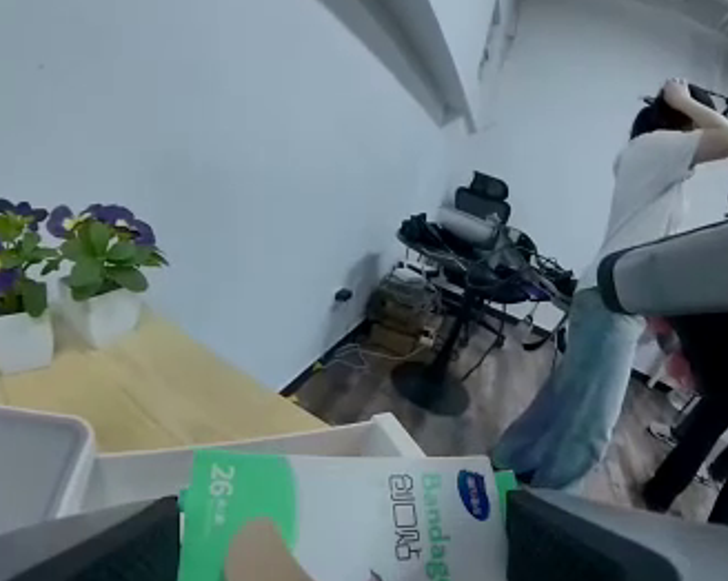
Distance from camera to the surface at 582,202 minus distance to the surface at 285,426: what is it?
A) 324.7 centimetres
B) 215.7 centimetres
C) 488.6 centimetres
Answer: B)
How far from the camera would you say the surface at 498,451 is?
A) 125.9 centimetres
B) 232.3 centimetres
Answer: A)
hey which is further back, the surface at 92,537 or the surface at 405,129
A) the surface at 92,537
B) the surface at 405,129
Answer: B)
I'm trying to figure out if the surface at 149,338 or the surface at 282,349 is closer to the camera. Which?
A) the surface at 282,349
B) the surface at 149,338
Answer: B)
